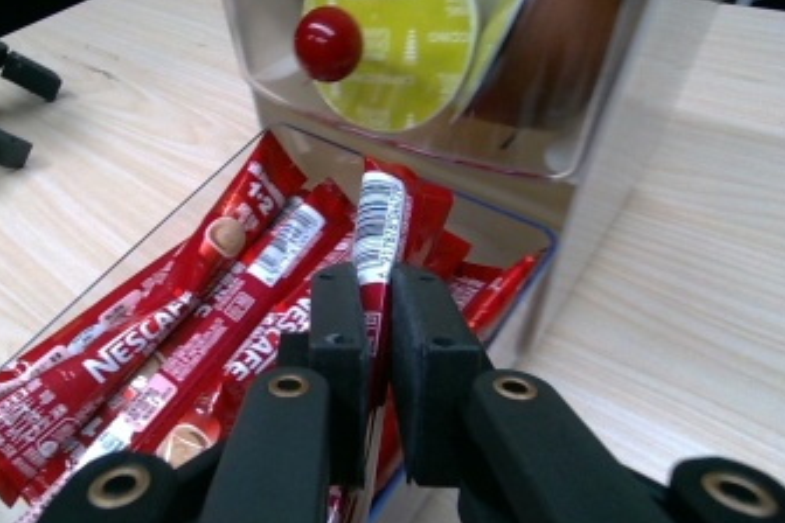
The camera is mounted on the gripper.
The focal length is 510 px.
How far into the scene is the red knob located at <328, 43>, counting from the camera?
11.9 centimetres
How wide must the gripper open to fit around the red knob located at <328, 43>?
1.7 centimetres
